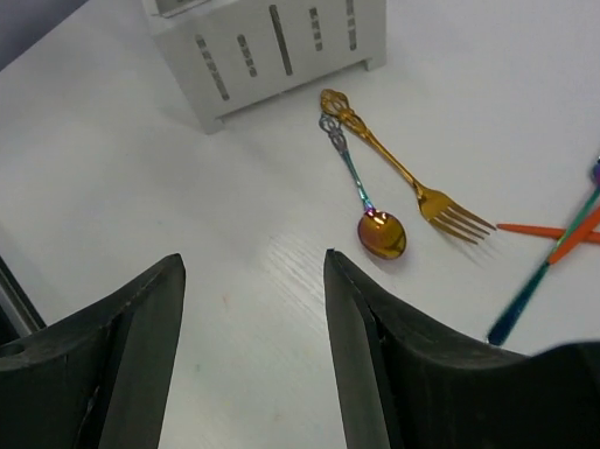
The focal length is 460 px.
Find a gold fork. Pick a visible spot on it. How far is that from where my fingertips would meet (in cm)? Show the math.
Where the fingertips would meet: at (253, 263), depth ≈ 14.9 cm
Gold fork: at (445, 215), depth ≈ 36.1 cm
Forward = object depth - fingertip depth = 36.1 - 14.9 = 21.2 cm
Right of the fingertips ≈ 14.3 cm
Down from the fingertips ≈ -1.0 cm
Distance = sqrt(forward^2 + right^2 + down^2) = sqrt(21.2^2 + 14.3^2 + (-1.0)^2) = 25.6 cm
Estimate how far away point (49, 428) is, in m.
0.06
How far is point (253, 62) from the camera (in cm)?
39.2
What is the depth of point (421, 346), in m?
0.07
